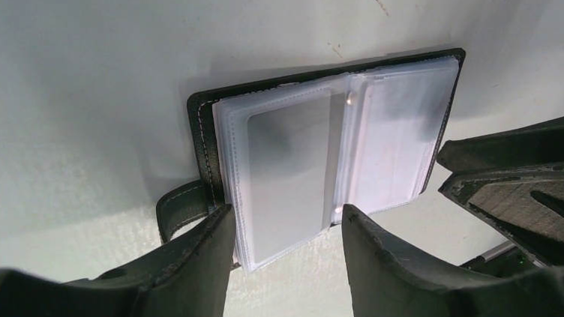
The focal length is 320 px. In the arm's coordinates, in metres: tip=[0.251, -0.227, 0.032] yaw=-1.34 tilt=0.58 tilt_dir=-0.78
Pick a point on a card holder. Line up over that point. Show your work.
Card holder: pixel (316, 141)
Where the gripper would land: (274, 196)
Offset right in the picture ≈ 0.025 m
Offset up in the picture ≈ 0.023 m
Picture right, in the arm's axes = (cos(yaw), sin(yaw)) = (cos(-1.34), sin(-1.34)) = (0.229, -0.973)
Picture up, in the arm's axes = (-sin(yaw), cos(yaw)) = (0.973, 0.229)
Move = offset right · picture right + offset up · picture up = 0.025 · (0.229, -0.973) + 0.023 · (0.973, 0.229) = (0.028, -0.019) m
Target = tip + move = (0.251, -0.227) + (0.028, -0.019) = (0.279, -0.246) m
Distance to move = √(0.028² + (-0.019)²) = 0.034 m
Lined up already (within 0.02 m)? 0.034 ≥ 0.02, so no
